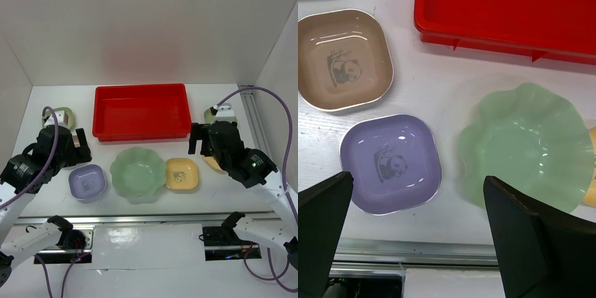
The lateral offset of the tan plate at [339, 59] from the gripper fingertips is 134 millimetres to the left.
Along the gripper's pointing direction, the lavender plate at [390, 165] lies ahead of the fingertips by 153 millimetres.
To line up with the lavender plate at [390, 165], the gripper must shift left.
